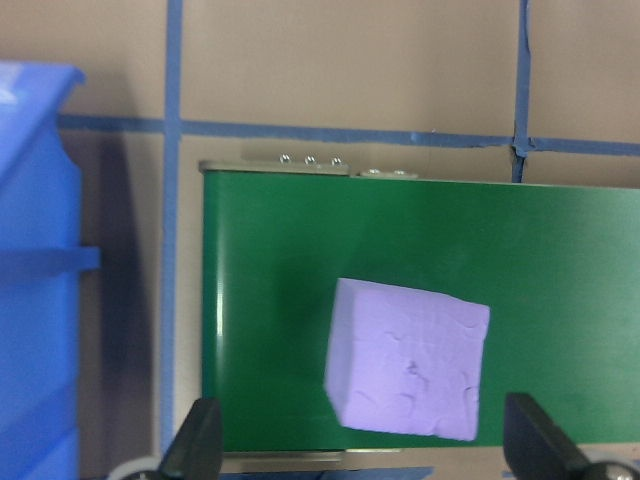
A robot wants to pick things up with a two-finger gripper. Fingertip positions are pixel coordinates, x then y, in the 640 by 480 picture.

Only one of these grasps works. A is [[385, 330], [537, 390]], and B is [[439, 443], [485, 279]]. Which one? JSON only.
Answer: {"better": "B", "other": "finger_hits_object"}

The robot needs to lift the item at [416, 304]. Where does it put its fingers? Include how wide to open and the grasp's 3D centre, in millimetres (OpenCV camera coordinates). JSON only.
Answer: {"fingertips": [[381, 434], [409, 259]], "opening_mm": 89, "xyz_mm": [36, 54, 233]}

